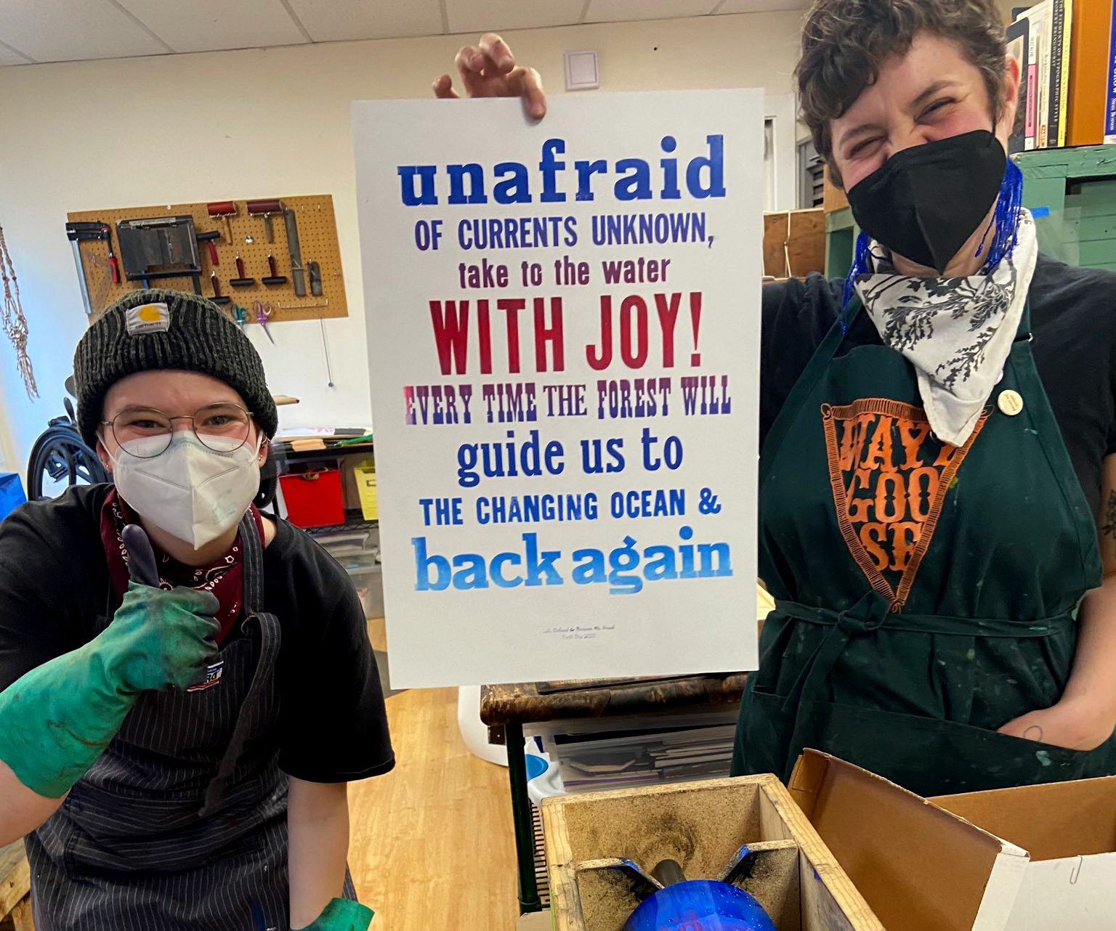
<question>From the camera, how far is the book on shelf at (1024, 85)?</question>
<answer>Its depth is about 56in.</answer>
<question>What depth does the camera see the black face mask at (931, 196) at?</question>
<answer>27in or so.</answer>
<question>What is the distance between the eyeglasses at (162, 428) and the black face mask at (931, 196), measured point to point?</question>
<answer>Estimated: 27in.</answer>
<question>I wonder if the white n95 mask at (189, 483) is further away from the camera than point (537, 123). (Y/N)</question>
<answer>Y</answer>
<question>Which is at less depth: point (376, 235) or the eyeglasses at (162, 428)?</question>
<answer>It's point (376, 235).</answer>
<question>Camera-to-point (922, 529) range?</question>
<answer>That's 28in.</answer>
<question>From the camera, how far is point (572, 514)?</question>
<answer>Approximately 25in.</answer>
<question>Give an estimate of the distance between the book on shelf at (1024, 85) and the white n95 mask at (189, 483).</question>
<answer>Close to 55in.</answer>
